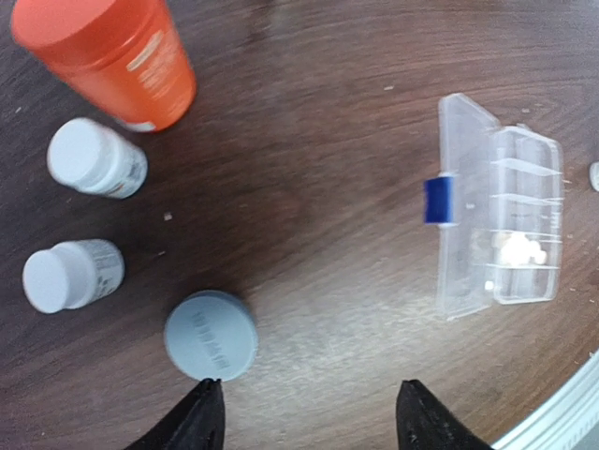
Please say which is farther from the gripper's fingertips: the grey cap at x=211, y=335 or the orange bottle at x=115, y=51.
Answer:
The orange bottle
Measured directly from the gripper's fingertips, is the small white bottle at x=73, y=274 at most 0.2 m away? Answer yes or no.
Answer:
Yes
